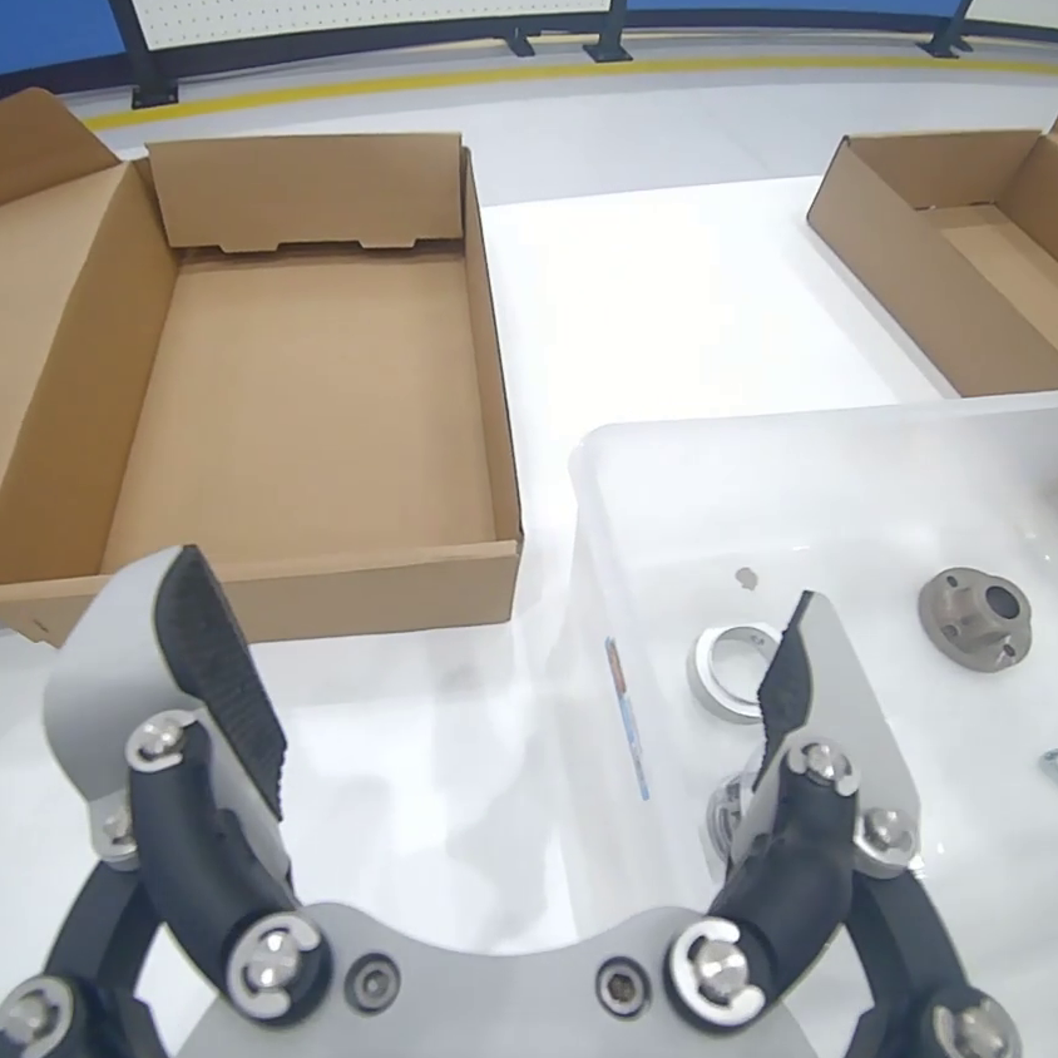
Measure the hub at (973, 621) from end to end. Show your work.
Actual size ≈ 4.6 cm
Opposite edges: (961, 667), (987, 574)
Apparent size = sqrt((987 - 961)^2 + (667 - 574)^2) = 97 px
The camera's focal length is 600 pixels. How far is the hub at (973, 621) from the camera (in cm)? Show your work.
Depth = focal length * actual size / apparent size = 600 * 4.6 / 97 = 28.5 cm
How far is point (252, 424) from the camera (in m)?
0.346
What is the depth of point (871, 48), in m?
1.702
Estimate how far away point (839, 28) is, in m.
1.642
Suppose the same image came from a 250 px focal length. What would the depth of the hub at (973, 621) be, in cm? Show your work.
Depth = focal length * actual size / apparent size = 250 * 4.6 / 97 = 11.9 cm
